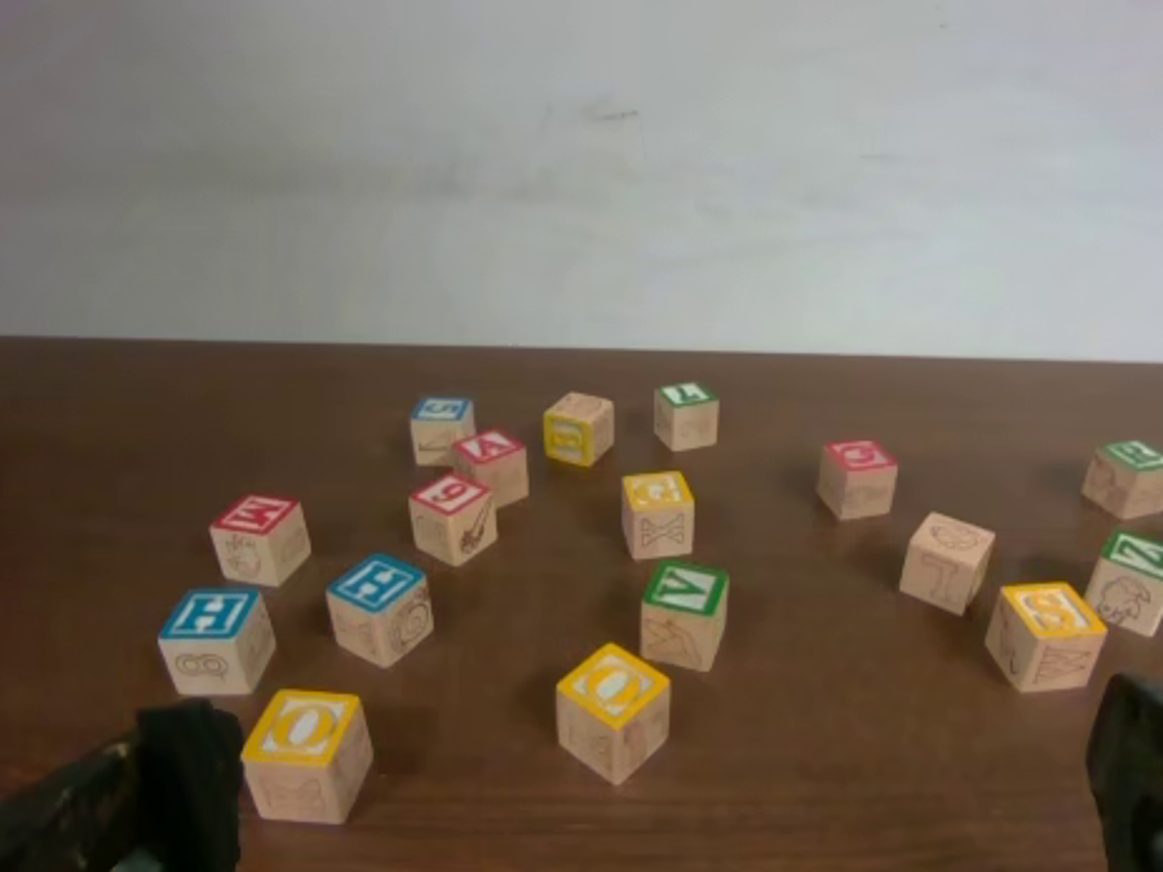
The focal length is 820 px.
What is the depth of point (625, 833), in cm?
27.3
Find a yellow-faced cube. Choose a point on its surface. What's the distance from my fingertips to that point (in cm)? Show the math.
Where the fingertips would meet: pixel (631, 740), depth ~ 9.5 cm
Yellow-faced cube: pixel (1048, 630), depth ~ 32.1 cm
Forward = object depth - fingertip depth = 32.1 - 9.5 = 22.6 cm
Right of the fingertips ~ 16.3 cm
Down from the fingertips ~ 3.7 cm
Distance = sqrt(forward**2 + right**2 + down**2) = sqrt(22.6**2 + 16.3**2 + 3.7**2) = 28.1 cm
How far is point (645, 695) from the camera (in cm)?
29.0
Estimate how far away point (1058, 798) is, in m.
0.29
